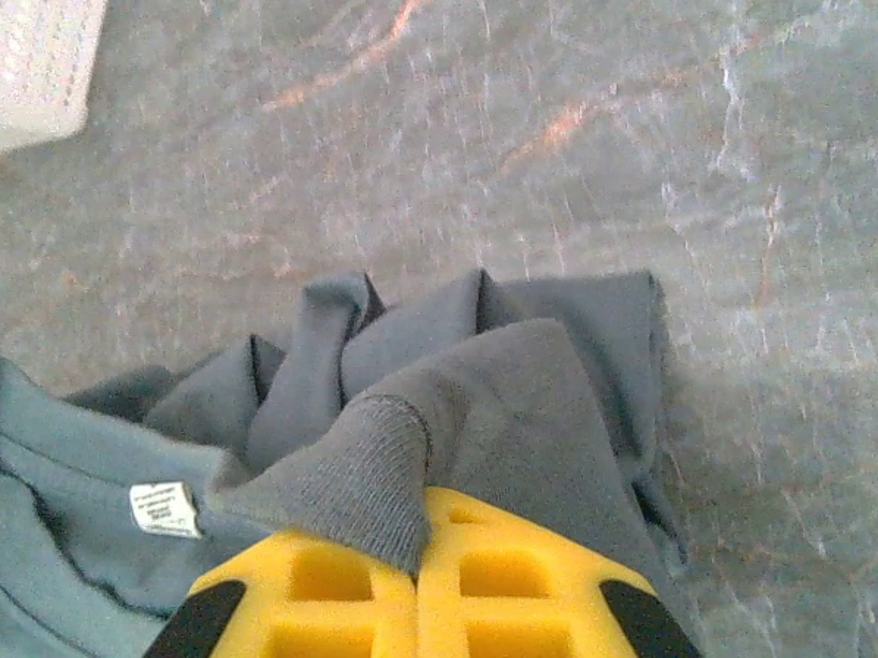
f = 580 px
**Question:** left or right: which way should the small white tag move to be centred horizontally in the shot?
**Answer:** Right

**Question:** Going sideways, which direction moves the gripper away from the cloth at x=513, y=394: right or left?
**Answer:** Left

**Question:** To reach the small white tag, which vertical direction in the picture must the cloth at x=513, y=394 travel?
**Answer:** Down

